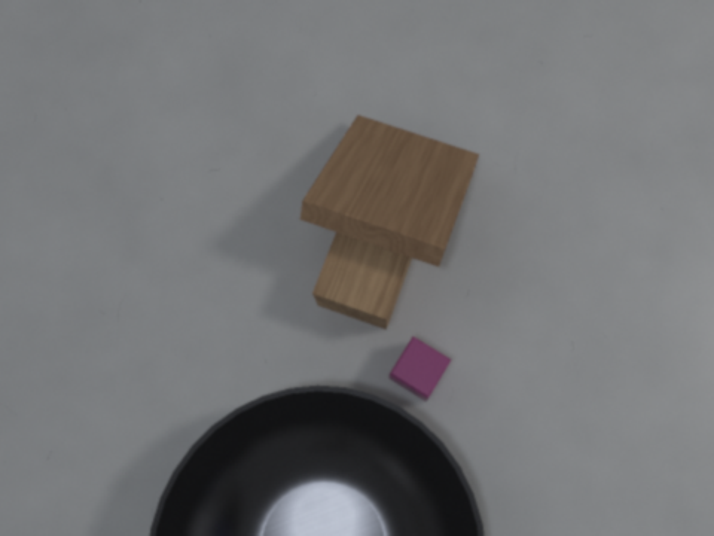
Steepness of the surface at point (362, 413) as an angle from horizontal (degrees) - 57°
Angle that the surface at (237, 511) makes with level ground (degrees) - 29°
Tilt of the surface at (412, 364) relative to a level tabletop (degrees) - 0°
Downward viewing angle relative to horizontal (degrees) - 75°
